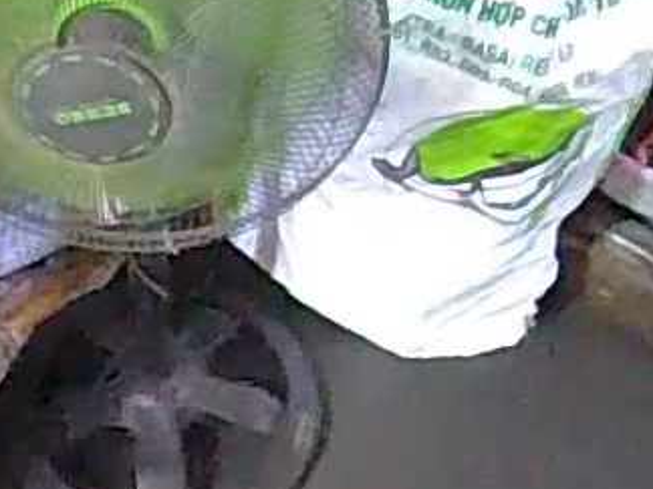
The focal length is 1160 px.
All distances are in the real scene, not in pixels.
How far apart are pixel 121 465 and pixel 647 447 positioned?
67.3 cm

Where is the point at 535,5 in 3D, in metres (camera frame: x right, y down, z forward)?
(0.200, -0.230, 1.123)

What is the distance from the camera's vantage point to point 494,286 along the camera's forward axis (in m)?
1.494

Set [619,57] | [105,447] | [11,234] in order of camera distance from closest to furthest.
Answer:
[619,57], [105,447], [11,234]

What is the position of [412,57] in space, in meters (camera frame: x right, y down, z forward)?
(0.086, -0.189, 1.175)

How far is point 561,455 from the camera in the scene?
1544 millimetres

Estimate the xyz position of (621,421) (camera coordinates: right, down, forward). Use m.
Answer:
(0.379, 0.227, 1.558)

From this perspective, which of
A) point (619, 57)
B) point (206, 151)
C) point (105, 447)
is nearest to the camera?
point (206, 151)

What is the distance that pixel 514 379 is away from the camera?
1.561 meters

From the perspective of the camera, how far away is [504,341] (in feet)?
5.188

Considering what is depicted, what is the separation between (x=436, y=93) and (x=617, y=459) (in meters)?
0.608

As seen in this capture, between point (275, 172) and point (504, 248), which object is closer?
point (275, 172)

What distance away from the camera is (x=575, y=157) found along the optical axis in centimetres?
133.6

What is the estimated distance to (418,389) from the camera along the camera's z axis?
1532mm

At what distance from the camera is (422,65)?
3.865 ft

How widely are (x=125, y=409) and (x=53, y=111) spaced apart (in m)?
0.595

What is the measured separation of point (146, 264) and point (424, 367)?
0.386m

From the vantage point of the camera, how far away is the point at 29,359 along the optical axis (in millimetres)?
1462

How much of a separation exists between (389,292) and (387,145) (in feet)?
0.864

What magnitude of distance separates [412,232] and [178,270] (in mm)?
300

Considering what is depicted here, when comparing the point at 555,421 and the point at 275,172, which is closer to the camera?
the point at 275,172

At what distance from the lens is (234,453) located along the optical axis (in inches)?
55.07

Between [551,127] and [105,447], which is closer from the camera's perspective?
[551,127]
